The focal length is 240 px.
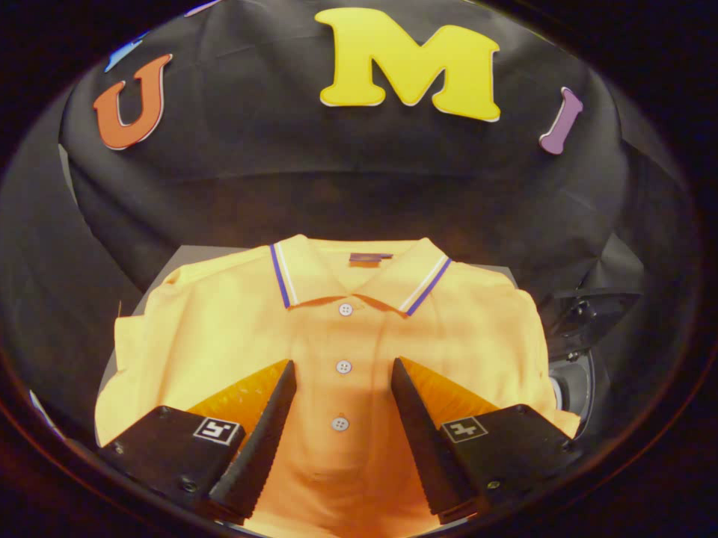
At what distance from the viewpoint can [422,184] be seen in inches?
19.90

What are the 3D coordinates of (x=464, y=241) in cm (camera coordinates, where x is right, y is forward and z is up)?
(32.4, 68.3, 9.6)

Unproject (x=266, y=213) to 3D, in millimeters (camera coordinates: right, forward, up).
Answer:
(-218, 531, 153)

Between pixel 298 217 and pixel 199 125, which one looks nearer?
pixel 199 125

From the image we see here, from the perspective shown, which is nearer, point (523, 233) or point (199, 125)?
point (199, 125)

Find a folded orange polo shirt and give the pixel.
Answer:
(339,328)

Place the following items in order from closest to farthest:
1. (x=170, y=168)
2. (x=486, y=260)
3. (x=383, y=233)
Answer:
1. (x=170, y=168)
2. (x=383, y=233)
3. (x=486, y=260)

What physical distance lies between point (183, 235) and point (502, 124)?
0.877 metres

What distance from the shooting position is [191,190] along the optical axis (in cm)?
43.8

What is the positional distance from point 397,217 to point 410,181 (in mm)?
119

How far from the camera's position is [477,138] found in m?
0.401

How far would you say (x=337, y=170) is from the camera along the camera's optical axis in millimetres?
460

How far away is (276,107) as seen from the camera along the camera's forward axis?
325 millimetres

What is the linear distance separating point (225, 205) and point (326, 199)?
0.245 meters

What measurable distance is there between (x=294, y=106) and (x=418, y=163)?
11.27 inches

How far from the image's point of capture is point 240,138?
14.39 inches

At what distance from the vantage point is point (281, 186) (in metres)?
0.475

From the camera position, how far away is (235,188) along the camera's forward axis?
1.507ft
